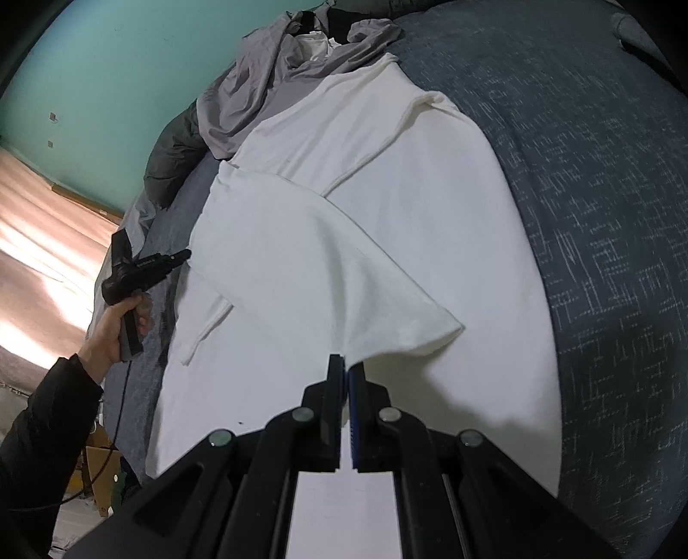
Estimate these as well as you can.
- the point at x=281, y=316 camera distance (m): 0.20
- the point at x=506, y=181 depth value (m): 0.13
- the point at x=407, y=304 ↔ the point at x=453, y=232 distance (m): 0.05
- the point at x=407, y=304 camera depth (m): 0.14
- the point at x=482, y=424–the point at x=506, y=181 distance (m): 0.13
